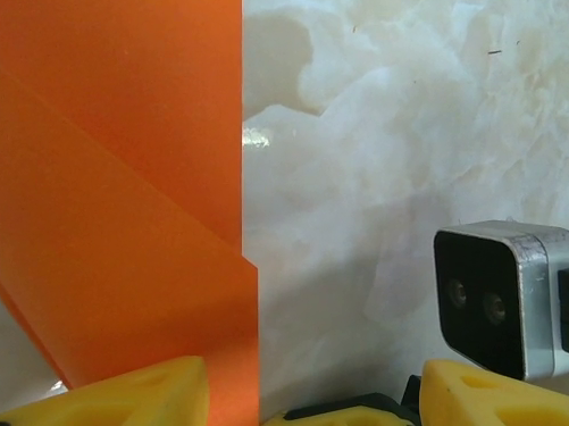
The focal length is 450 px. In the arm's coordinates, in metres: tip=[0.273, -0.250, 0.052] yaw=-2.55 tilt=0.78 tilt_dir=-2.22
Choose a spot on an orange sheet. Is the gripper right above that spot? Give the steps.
Orange sheet: at (98, 50)
Spot straight below the gripper: (261, 346)
Gap right in the image: about -0.026 m
Gap up in the image: about 0.067 m
Image right, in the arm's axes = (cos(yaw), sin(yaw)) = (cos(-2.55), sin(-2.55)) = (-0.830, -0.558)
Image up, in the arm's axes = (-sin(yaw), cos(yaw)) = (0.558, -0.830)
Move = gap right * image right + gap up * image up = -0.026 * (-0.830, -0.558) + 0.067 * (0.558, -0.830) = (0.059, -0.041) m
Target = tip + move = (0.273, -0.250) + (0.059, -0.041) = (0.332, -0.291) m
Length of the move = sqrt(0.059^2 + (-0.041)^2) = 0.072 m
Lined up (within 0.02 m)? 0.072 >= 0.02, so no
